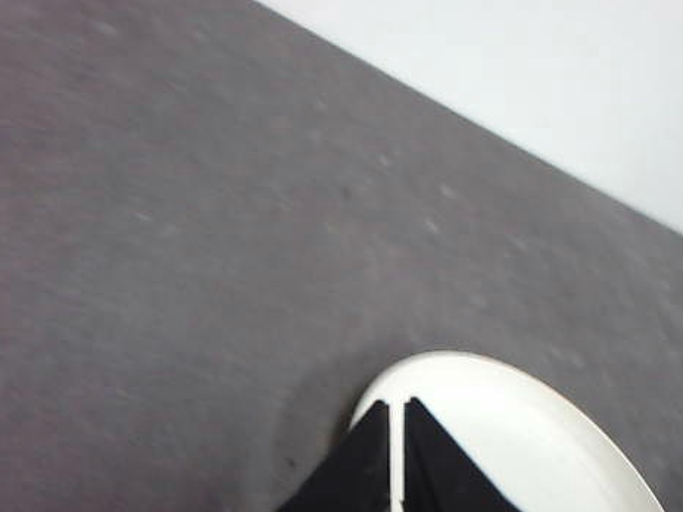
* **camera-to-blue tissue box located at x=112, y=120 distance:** not in the image
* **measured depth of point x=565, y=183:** 75cm
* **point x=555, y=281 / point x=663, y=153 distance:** 31cm
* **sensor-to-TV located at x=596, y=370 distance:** TV not found
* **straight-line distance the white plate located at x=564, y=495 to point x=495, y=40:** 49cm
